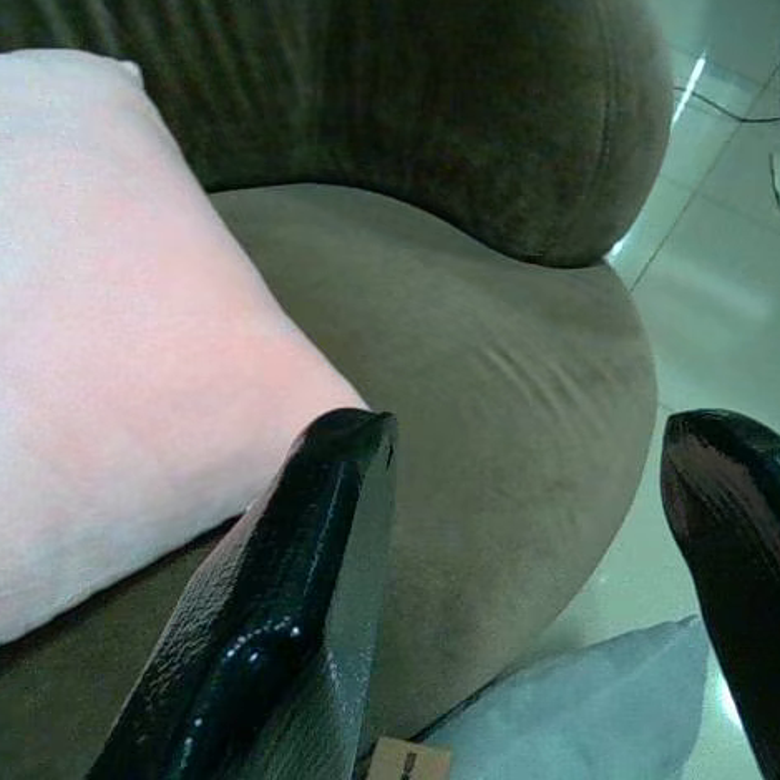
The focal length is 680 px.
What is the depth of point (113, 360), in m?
0.326
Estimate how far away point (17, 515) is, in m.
0.293
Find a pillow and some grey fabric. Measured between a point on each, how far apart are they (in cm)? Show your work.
Pillow: pixel (603, 712), depth: about 40.7 cm
Grey fabric: pixel (503, 107), depth: about 51.2 cm
Gap in the image plane: about 41.1 cm
Depth gap = 51.2 - 40.7 = 10.5 cm
Straight-line distance = sqrt(gap in the image plane^2 + depth gap^2) = sqrt(41.1^2 + 10.5^2) = 42.4 cm
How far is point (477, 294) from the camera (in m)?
0.550
